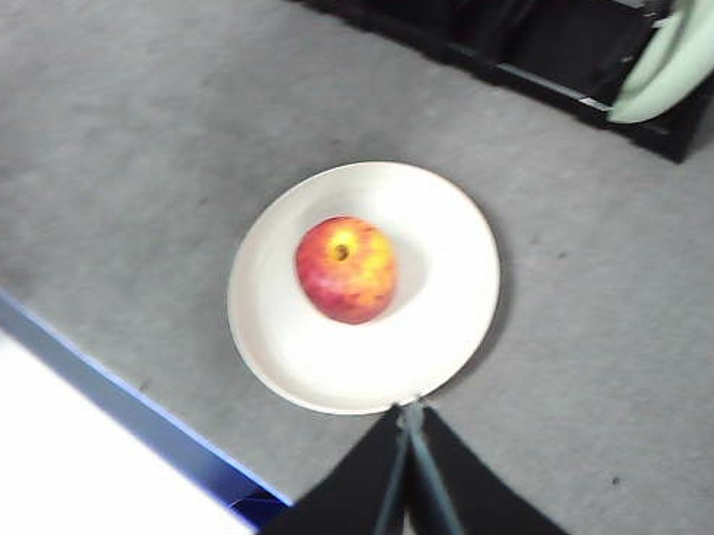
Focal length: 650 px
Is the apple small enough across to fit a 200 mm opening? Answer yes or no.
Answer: Yes.
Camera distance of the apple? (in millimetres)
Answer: About 443 mm.
